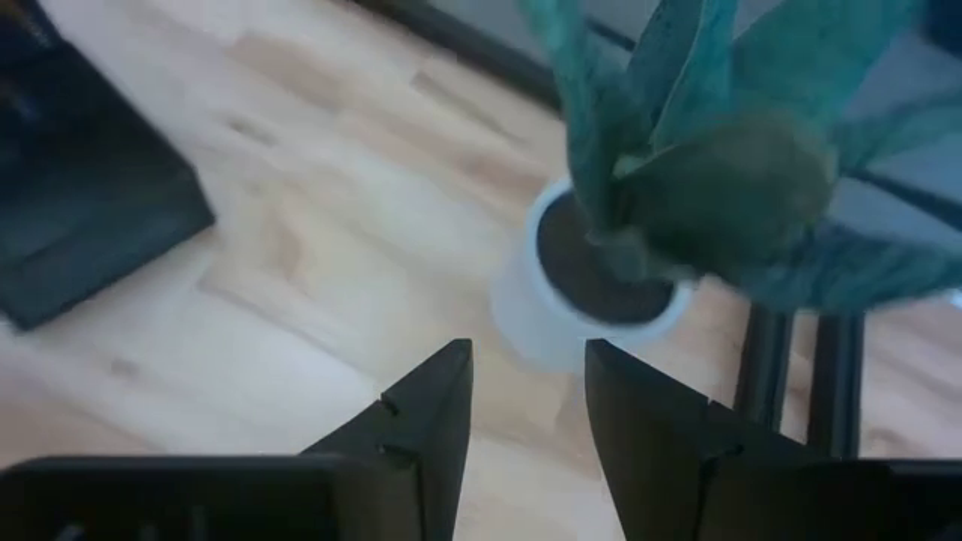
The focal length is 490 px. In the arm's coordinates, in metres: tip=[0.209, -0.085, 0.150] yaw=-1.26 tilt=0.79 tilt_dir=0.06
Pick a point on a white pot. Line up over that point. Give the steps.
White pot: at (579, 307)
Going straight down, the gripper lands at: (423, 426)
Error right in the picture ≈ 0.064 m
Error up in the picture ≈ 0.051 m
Picture right, in the arm's axes = (cos(yaw), sin(yaw)) = (cos(-1.26), sin(-1.26)) = (0.306, -0.952)
Picture up, in the arm's axes = (-sin(yaw), cos(yaw)) = (0.952, 0.306)
Move = error right · picture right + error up · picture up = 0.064 · (0.306, -0.952) + 0.051 · (0.952, 0.306) = (0.068, -0.045) m
New position = tip + move = (0.209, -0.085) + (0.068, -0.045) = (0.277, -0.130) m
Distance to move = √(0.068² + (-0.045)²) = 0.082 m
Lined up already (within 0.02 m)? 0.082 ≥ 0.02, so no
